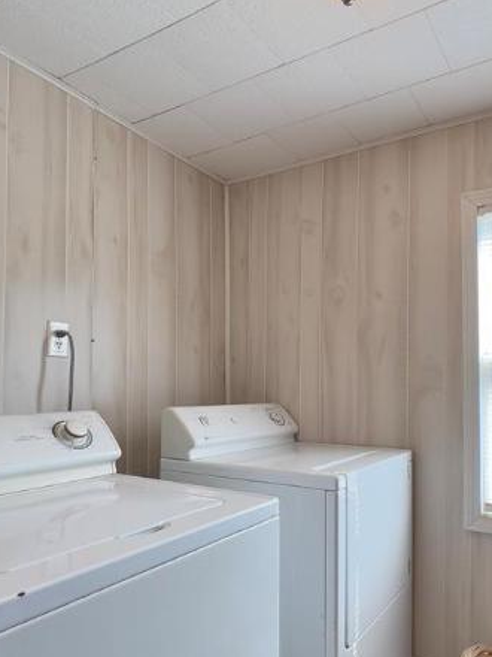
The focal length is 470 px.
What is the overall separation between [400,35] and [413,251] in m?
0.80

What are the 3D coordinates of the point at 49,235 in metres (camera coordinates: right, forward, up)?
(-0.68, 1.88, 0.32)

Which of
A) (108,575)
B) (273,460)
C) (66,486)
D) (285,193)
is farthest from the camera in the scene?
(285,193)

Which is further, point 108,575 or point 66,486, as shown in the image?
point 66,486

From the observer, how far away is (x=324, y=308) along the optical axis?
7.39 feet

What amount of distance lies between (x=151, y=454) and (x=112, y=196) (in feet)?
3.58

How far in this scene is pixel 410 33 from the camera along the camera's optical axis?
1.53m

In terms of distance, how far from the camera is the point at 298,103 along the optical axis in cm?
197

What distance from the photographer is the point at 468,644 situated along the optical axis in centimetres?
168

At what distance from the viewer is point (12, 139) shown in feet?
5.91

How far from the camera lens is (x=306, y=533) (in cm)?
136

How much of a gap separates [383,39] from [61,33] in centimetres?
101

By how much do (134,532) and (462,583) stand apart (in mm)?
1514

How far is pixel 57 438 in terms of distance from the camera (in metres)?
1.46

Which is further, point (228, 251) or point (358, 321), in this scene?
point (228, 251)

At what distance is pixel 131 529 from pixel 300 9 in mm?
1477

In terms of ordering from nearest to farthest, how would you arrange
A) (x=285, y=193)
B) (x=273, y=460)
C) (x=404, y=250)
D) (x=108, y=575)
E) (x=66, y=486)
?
(x=108, y=575) < (x=66, y=486) < (x=273, y=460) < (x=404, y=250) < (x=285, y=193)

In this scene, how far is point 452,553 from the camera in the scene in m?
1.76

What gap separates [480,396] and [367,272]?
74cm

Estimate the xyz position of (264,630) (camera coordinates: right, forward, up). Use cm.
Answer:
(4, 100, -68)

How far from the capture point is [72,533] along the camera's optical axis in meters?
0.91

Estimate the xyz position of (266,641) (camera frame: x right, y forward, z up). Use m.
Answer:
(0.05, 1.00, -0.71)
